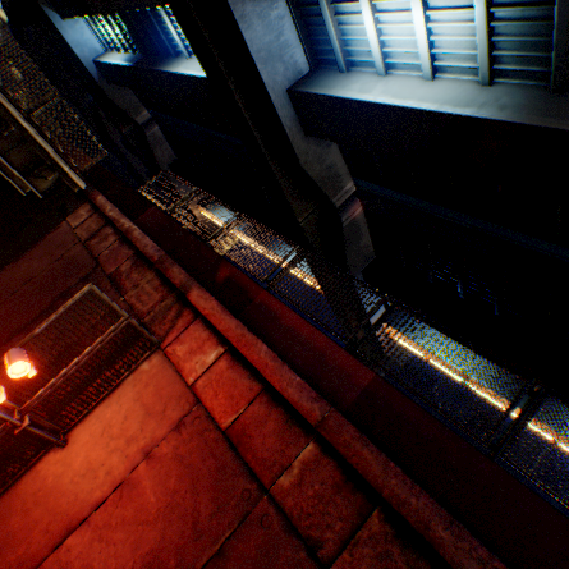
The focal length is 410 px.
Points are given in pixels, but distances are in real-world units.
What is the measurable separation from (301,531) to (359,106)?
11526 mm

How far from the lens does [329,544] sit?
535 cm

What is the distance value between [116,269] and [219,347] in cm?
467

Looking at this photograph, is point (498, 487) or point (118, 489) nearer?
point (498, 487)

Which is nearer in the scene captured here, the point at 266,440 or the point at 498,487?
the point at 498,487

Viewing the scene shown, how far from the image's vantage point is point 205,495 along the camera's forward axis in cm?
634

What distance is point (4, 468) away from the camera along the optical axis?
8192 mm

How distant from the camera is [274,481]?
6056 mm

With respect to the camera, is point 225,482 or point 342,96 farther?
point 342,96

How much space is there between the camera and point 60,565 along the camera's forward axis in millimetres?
6570

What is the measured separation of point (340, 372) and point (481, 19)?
881 centimetres

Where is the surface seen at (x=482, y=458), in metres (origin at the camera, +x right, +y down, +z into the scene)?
(2.49, 2.16, 5.42)

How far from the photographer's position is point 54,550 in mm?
6782

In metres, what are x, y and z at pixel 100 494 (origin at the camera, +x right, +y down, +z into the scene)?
(-3.04, 3.40, 7.05)

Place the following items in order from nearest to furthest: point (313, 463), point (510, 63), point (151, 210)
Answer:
point (313, 463), point (510, 63), point (151, 210)

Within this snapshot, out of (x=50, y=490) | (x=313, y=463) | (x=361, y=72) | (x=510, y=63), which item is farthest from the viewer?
(x=361, y=72)

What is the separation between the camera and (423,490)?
16.8 ft

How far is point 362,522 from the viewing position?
17.6ft

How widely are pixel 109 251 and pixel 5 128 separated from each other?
23.5ft

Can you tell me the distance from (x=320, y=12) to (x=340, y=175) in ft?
23.2

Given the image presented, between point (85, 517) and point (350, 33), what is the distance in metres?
14.3

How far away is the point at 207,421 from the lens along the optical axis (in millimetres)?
7049

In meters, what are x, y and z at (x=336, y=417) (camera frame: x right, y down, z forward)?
(0.74, 1.86, 6.05)
